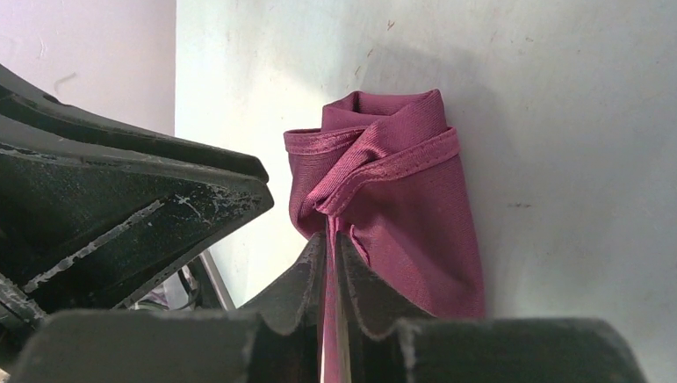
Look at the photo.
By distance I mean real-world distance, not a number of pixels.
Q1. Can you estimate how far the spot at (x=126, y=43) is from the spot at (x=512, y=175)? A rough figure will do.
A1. 20 inches

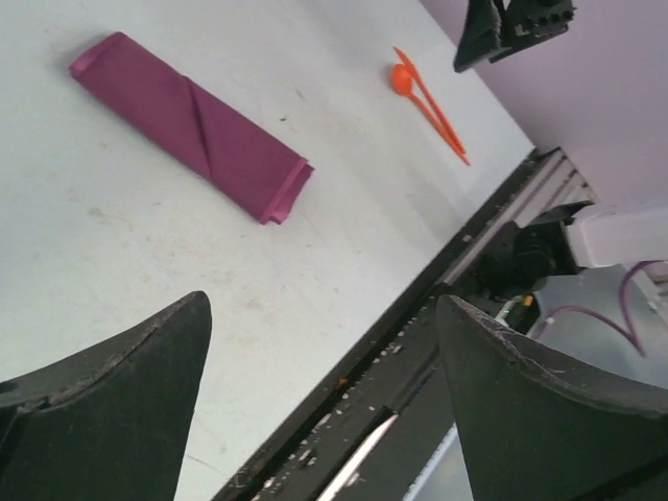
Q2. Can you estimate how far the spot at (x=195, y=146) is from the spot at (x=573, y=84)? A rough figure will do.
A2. 23 inches

